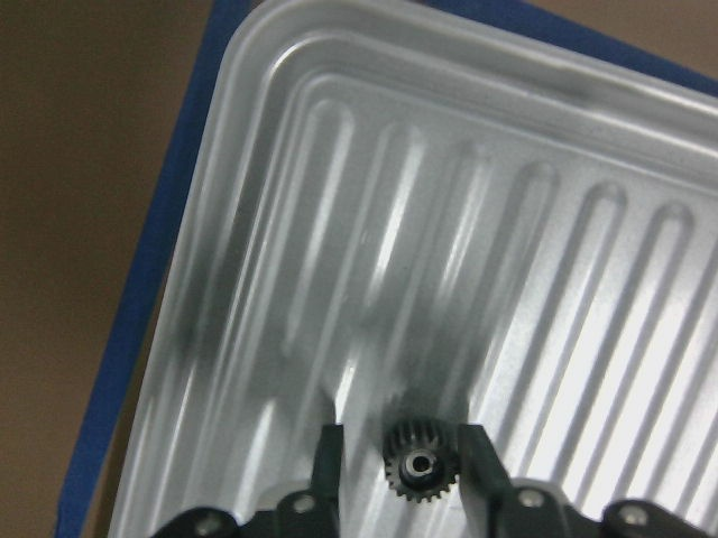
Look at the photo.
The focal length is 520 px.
In reality, the gear seen at (420, 454) is 2.0 cm wide.
The picture puts the gear seen at (420, 454) at a depth of 15.0 cm.
